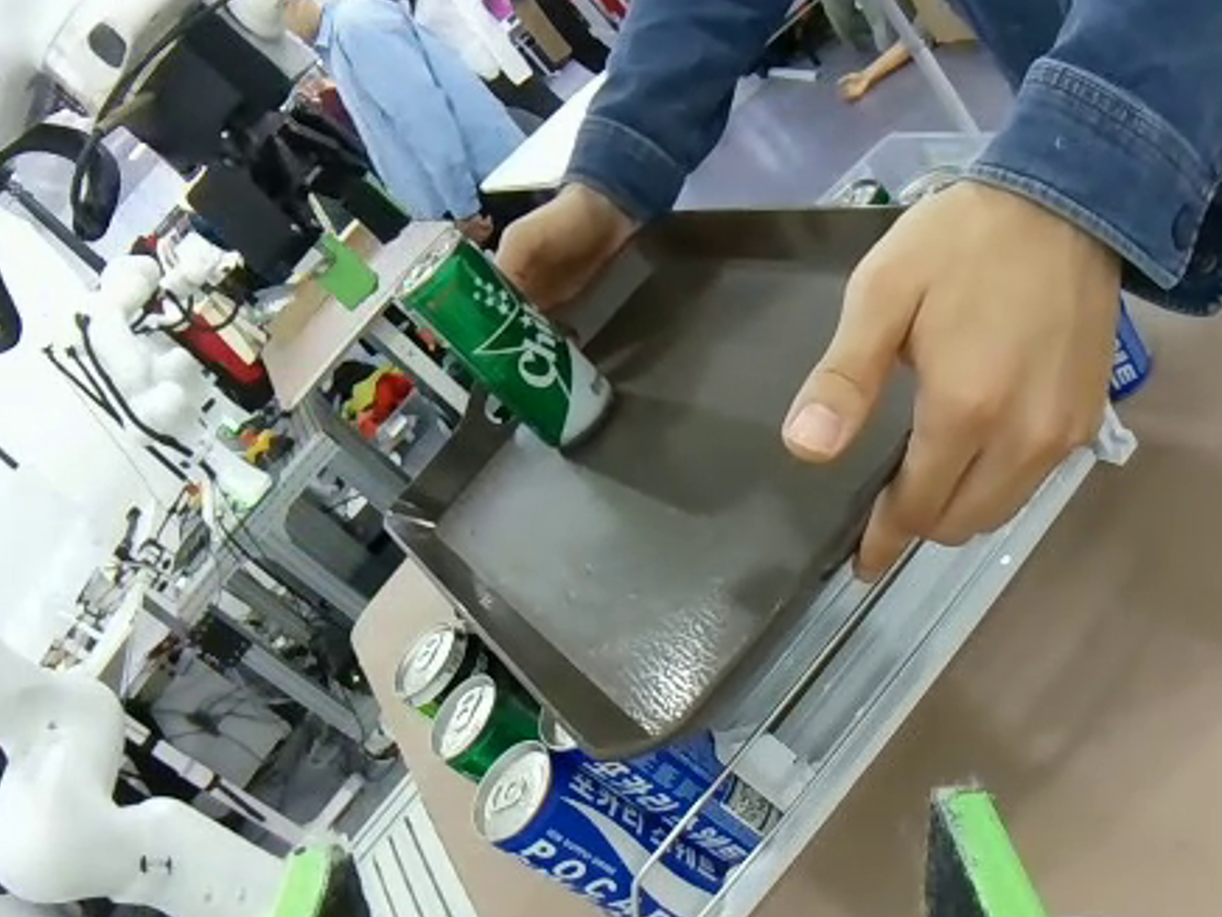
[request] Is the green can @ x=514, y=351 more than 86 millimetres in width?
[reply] no
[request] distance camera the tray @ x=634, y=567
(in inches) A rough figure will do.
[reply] 19 inches
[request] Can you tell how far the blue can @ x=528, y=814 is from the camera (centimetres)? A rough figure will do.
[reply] 44 centimetres
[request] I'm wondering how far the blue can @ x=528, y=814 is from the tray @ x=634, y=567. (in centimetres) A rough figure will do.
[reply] 13 centimetres
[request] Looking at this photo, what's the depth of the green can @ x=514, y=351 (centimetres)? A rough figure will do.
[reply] 54 centimetres
